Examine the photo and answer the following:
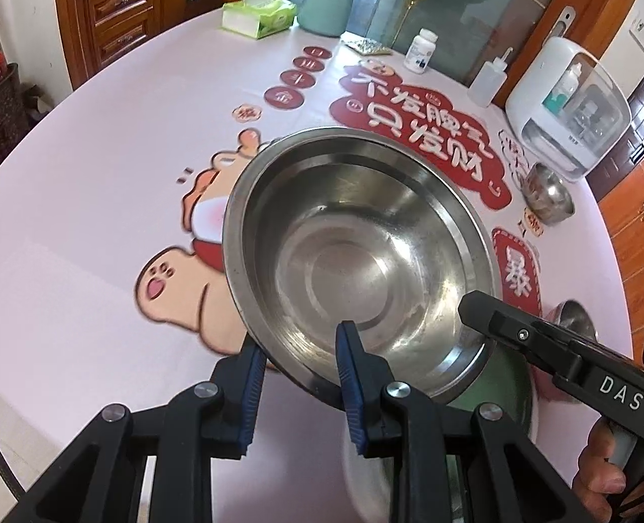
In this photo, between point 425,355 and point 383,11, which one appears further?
point 383,11

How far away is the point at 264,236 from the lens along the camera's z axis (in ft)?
0.483

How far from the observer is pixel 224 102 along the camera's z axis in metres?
0.351

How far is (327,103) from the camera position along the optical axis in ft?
1.328

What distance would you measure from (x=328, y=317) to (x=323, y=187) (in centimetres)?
7.2

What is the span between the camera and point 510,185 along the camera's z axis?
456 millimetres

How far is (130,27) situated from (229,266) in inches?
63.91

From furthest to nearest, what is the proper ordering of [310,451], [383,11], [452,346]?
[383,11], [310,451], [452,346]

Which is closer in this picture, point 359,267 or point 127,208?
point 359,267

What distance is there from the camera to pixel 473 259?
16.9cm

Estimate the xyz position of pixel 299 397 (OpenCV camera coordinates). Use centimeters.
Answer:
(-1.6, 10.4, 22.0)

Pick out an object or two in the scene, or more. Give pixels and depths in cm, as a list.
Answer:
- counter (72,194): 23.5 cm

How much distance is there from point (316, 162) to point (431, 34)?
588mm

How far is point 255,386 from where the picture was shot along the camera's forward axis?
0.088 metres

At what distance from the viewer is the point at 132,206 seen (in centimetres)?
25.1

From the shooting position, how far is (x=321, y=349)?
153 mm

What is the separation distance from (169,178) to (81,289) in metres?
0.141

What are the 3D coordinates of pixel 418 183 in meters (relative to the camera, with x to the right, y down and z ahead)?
(0.060, -0.047, 0.181)
